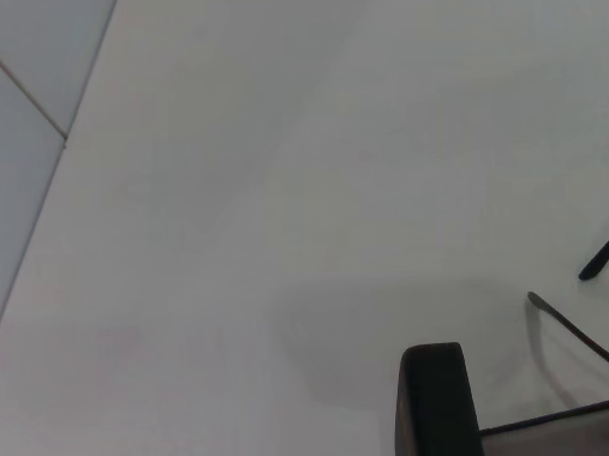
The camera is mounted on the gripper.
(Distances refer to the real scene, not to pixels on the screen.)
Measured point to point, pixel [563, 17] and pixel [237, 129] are 178 mm apart.
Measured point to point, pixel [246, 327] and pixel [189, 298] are 38 mm apart.
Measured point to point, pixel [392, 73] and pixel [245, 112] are 84 mm apart.
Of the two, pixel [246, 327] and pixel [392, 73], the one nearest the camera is pixel [246, 327].
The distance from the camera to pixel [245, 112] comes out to 415 mm.
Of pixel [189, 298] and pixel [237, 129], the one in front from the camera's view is pixel [189, 298].
